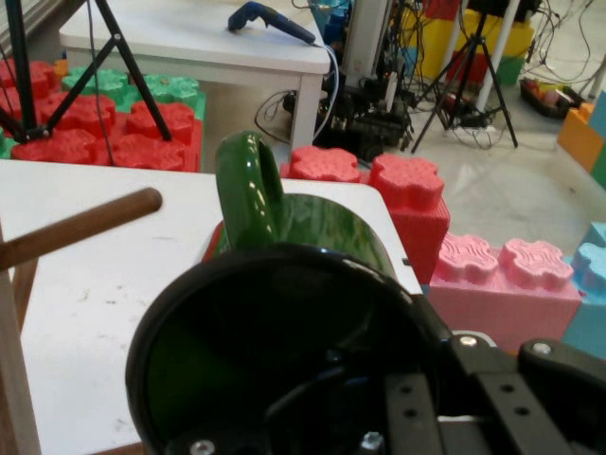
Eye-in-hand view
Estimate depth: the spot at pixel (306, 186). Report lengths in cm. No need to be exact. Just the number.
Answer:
84
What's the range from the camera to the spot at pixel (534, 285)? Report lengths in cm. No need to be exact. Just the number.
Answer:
112
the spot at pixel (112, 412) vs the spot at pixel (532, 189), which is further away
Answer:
spot at pixel (532, 189)
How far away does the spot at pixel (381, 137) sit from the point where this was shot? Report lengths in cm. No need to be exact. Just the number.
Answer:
218
